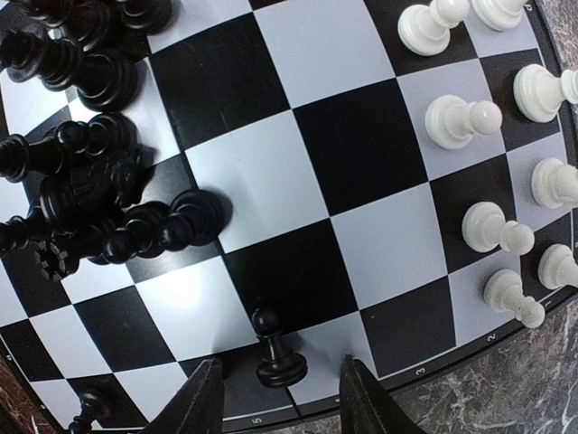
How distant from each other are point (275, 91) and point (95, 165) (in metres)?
0.053

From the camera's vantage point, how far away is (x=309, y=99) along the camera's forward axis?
0.259 ft

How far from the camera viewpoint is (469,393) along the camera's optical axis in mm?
120

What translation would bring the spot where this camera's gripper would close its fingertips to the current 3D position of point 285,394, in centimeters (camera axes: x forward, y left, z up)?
(0.5, -0.1, -1.2)

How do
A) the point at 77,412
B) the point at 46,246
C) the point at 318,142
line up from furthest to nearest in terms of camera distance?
the point at 77,412
the point at 318,142
the point at 46,246

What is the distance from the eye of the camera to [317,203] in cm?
8.5

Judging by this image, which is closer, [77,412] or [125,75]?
[125,75]

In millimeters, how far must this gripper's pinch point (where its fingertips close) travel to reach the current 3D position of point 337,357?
19

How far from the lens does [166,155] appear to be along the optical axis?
0.271ft

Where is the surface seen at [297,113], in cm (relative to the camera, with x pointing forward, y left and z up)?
(8.0, -0.5, 2.8)

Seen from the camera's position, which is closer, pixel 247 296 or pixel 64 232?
pixel 64 232

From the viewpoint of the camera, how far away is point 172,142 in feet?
0.268

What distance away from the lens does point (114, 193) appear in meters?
0.077

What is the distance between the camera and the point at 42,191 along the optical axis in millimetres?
65

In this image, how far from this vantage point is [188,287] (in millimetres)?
90

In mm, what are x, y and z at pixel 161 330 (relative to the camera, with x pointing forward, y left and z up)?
(94, 40, -38)

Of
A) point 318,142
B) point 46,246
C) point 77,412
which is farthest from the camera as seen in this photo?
point 77,412

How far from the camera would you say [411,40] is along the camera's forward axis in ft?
0.234

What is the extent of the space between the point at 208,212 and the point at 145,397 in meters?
0.083

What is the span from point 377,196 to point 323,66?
0.128 feet

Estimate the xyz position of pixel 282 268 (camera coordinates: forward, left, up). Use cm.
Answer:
(8.9, 0.0, -1.5)

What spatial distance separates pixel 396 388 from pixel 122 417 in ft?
0.379

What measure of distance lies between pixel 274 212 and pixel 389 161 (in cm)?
3.6

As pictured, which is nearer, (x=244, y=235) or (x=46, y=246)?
(x=46, y=246)

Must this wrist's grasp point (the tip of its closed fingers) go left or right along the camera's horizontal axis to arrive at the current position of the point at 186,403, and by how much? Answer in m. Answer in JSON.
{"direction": "left", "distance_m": 0.024}

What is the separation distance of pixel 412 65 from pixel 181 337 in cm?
11.1

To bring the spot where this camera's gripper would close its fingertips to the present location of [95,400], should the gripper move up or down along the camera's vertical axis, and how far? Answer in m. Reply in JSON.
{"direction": "down", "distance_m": 0.023}
